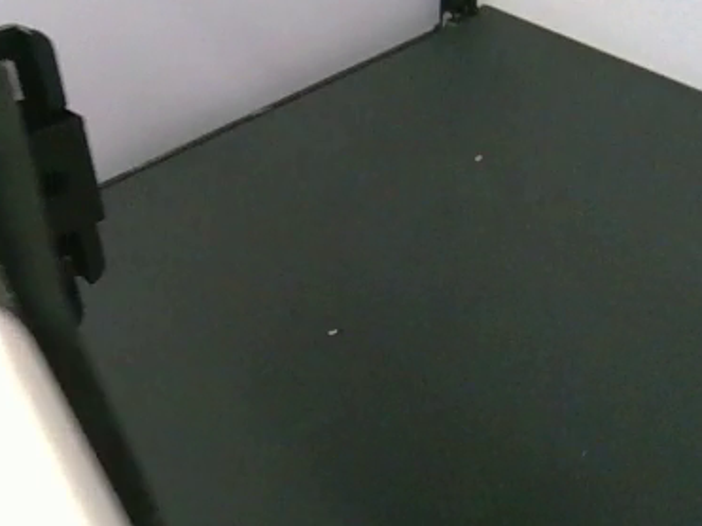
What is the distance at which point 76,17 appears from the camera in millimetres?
709

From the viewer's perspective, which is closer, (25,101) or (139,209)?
(25,101)

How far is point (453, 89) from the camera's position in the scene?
0.806m

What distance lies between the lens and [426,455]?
50.6 centimetres

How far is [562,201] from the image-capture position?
67.5 cm

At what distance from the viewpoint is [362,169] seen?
0.722 metres

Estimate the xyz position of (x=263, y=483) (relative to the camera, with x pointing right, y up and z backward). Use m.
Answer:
(-0.053, -0.133, -0.493)

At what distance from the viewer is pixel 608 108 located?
0.765 m

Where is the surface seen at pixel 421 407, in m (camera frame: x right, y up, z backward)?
(0.041, -0.091, -0.533)

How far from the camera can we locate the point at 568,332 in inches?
22.63

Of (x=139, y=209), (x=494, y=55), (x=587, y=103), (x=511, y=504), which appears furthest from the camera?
(x=494, y=55)

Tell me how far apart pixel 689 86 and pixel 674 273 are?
243 millimetres

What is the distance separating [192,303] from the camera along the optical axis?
60.9cm

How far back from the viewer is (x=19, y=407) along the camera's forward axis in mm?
99

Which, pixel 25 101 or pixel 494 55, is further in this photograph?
pixel 494 55

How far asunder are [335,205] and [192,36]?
0.250 meters

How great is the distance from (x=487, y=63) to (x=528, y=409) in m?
0.419

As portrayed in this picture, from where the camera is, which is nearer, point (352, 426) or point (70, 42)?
point (352, 426)

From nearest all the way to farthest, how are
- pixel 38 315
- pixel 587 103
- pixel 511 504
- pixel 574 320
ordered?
pixel 38 315 → pixel 511 504 → pixel 574 320 → pixel 587 103

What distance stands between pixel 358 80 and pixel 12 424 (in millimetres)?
767

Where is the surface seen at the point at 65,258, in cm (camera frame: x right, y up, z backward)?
(-6.4, 0.1, -17.7)

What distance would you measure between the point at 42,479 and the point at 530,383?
475 mm

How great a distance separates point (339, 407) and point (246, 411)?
59 millimetres
